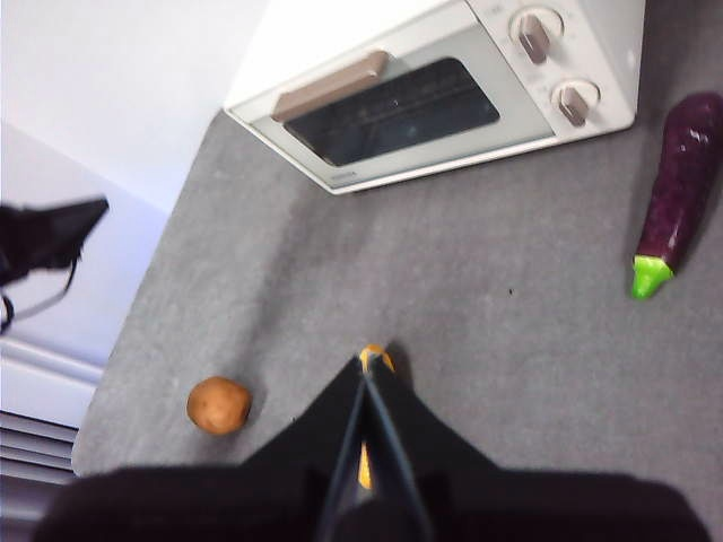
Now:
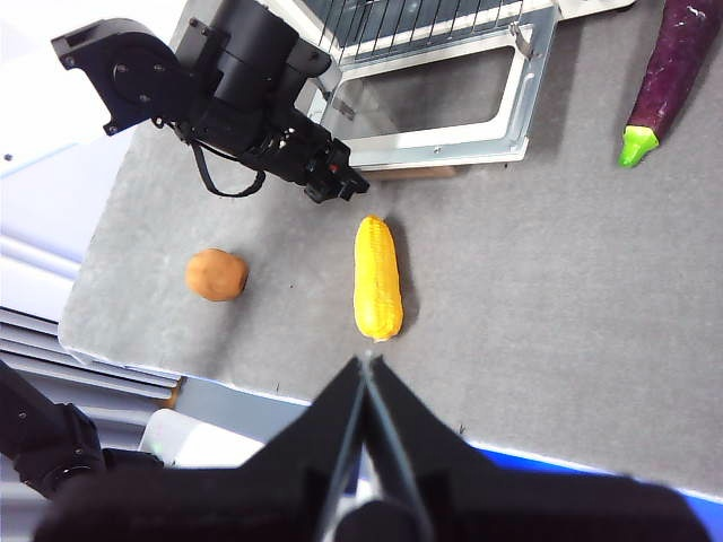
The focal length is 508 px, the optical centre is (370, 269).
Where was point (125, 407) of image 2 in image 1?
hidden
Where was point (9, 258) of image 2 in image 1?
[40, 368]
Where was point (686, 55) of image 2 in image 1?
[692, 180]
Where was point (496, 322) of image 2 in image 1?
hidden
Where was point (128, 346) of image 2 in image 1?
hidden
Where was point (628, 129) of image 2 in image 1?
[637, 259]
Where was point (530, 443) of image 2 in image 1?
out of view
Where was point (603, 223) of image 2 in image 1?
[621, 362]
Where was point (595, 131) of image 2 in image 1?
[603, 257]
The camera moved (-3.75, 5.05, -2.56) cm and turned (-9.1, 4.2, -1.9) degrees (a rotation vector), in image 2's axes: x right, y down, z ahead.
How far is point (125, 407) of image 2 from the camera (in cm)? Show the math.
Match in image 1: hidden, so can't triangulate
Depth by eye ~ 170.1 cm
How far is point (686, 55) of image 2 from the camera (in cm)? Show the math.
Match in image 1: (692, 180)
Lens distortion: small
Without the rotation = (692, 180) rotated by (9.1, -4.2, 1.9) degrees = (657, 110)
Disparity in y = 110 - 55 = 55 px
Pixels from centre = 110 - 269 = -159 px
Depth = (focal length * move down - pixels from centre * move ahead) / disparity = (508 * 5.05 - (-159) * (-2.56)) / 55 = (2565.4 - 407.04) / 55 = 2158.36 / 55 = 39.2 cm
